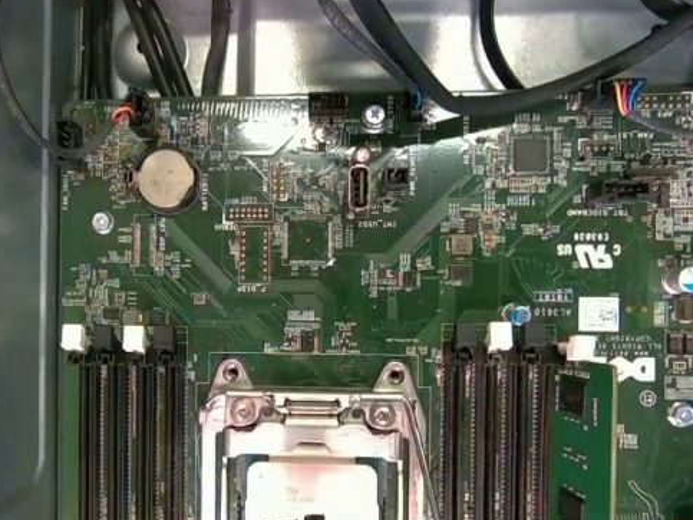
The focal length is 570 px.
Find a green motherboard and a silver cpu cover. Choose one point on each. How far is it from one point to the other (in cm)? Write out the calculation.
Green motherboard: at (531, 259), depth ≈ 18.9 cm
Silver cpu cover: at (289, 456), depth ≈ 18.8 cm
Gap across the image ≈ 10.4 cm
Depth gap = 18.9 - 18.8 = 0.1 cm
Straight-line distance = √(gap across the image² + depth gap²) = √(10.4² + 0.1²) = 10.4 cm
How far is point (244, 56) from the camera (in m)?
0.212
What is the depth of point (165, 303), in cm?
19.9
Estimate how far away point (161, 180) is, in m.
0.194
